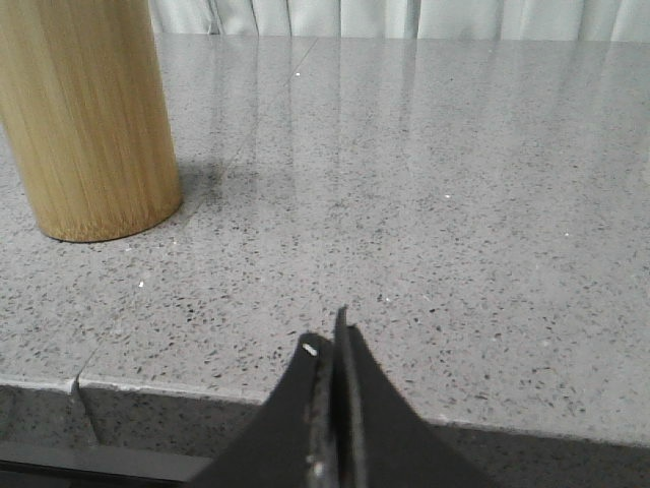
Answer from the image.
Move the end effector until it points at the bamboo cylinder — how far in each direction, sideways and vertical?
The offset is 113 millimeters to the left and 41 millimeters up.
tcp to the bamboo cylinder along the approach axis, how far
About 139 millimeters.
